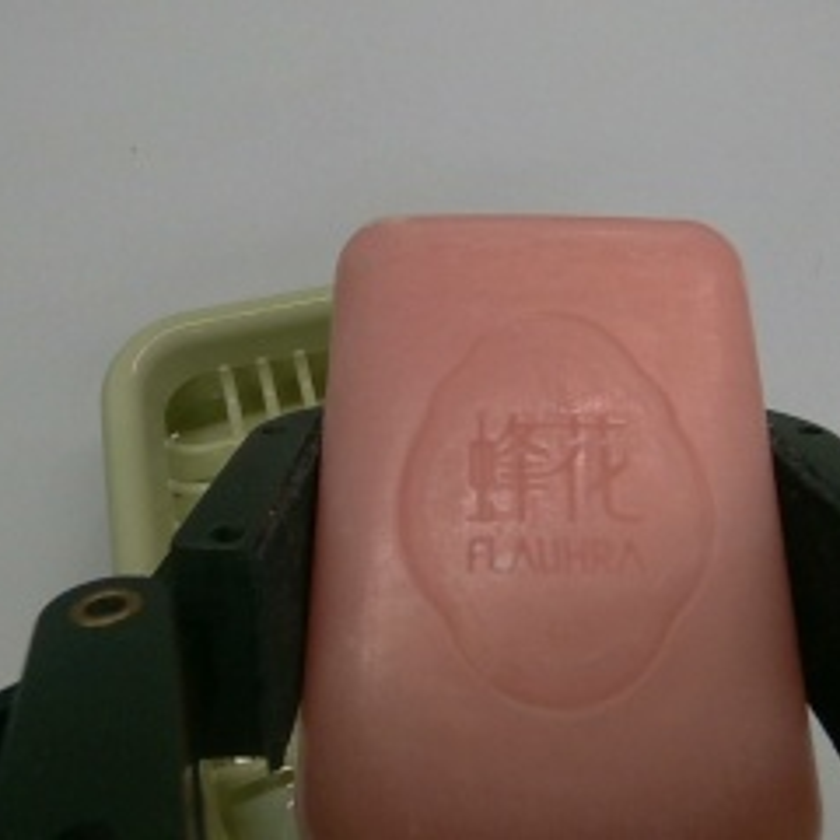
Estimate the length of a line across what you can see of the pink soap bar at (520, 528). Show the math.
Real size ≈ 4.5 cm
Edge pixels: (316, 528), (778, 528)
Size in the image = 778 - 316 = 462 px
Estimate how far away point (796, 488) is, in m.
0.076
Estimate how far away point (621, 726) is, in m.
0.065
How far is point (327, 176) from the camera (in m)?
0.231
